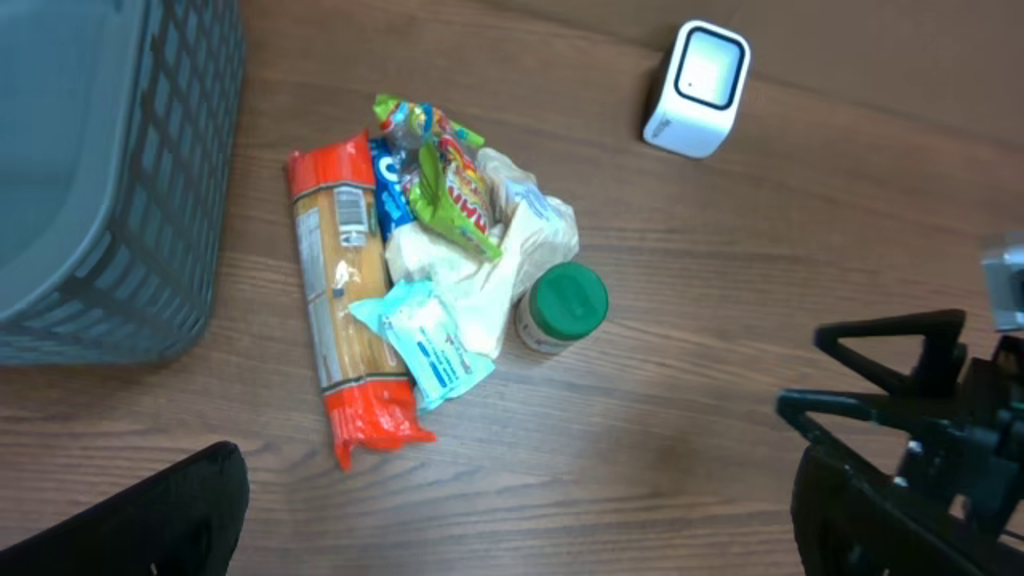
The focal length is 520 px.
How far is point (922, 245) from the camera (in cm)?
66.9
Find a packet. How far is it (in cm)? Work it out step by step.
Pixel: (407, 317)
Endpoints: (390, 293), (462, 392)
Size in pixels = sqrt((462 - 390)^2 + (392 - 293)^2) = 122 px
Actual size ≈ 10.8 cm
Depth = focal length * actual size / size in pixels = 520 * 10.8 / 122 = 46.0 cm
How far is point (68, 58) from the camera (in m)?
0.482
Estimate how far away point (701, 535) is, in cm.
49.3
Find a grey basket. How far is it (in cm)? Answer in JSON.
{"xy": [112, 208], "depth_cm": 21.4}
